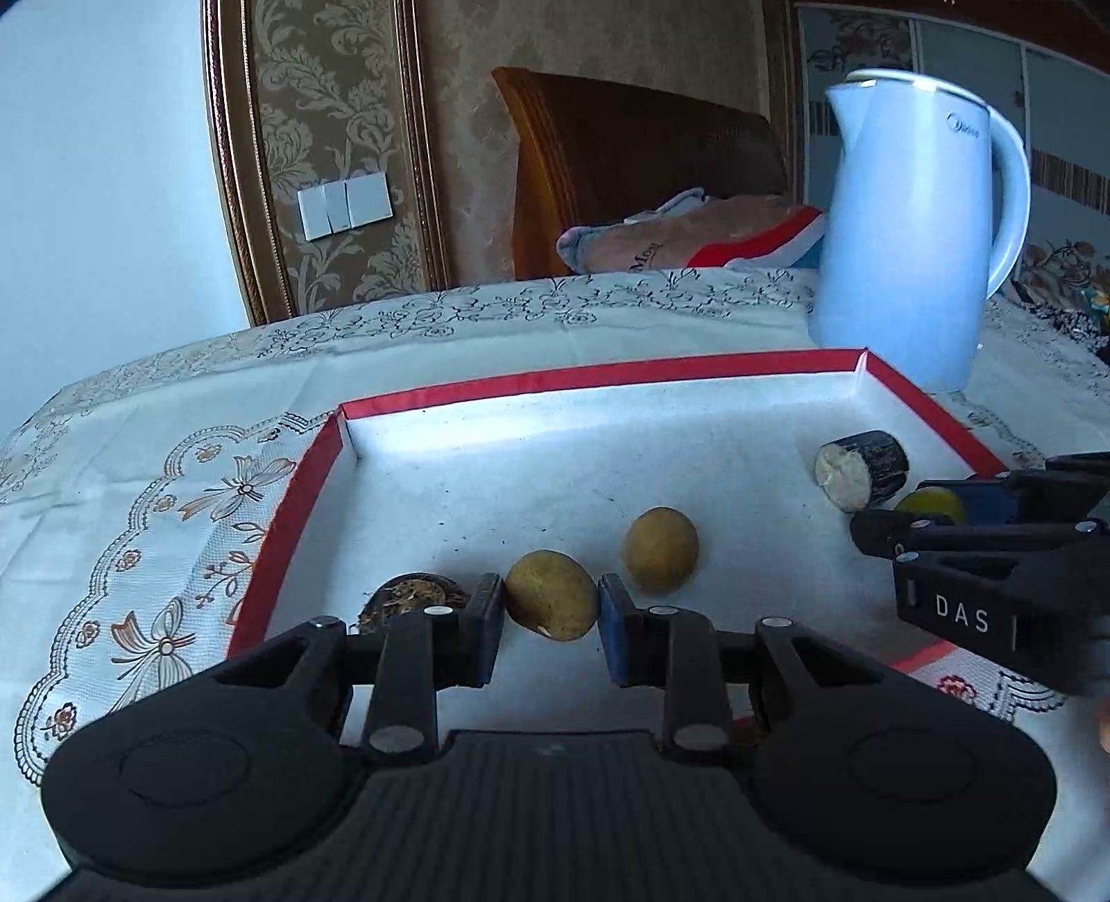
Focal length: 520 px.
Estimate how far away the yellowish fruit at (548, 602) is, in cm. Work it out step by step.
Physical span ≈ 2.4 cm
Endpoints: (537, 632), (568, 556)
Span in pixels = √((568 - 537)² + (632 - 556)²) = 82 px
Depth = focal length × physical span / span in pixels = 520 × 2.4 / 82 = 15.2 cm
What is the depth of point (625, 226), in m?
1.09
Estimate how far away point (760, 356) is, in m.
0.27
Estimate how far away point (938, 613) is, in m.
0.11
